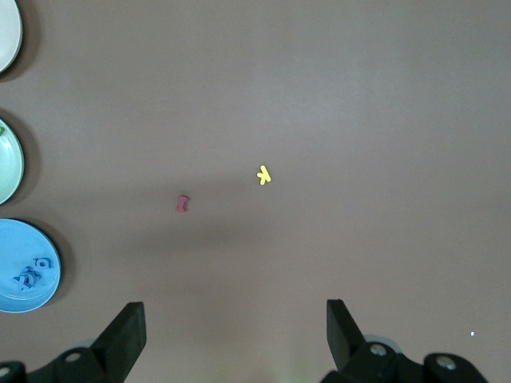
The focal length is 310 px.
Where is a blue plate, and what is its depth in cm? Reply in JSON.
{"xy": [29, 255], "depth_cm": 62.2}
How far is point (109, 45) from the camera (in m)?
0.561
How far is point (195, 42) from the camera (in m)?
0.558
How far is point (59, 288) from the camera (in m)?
0.642
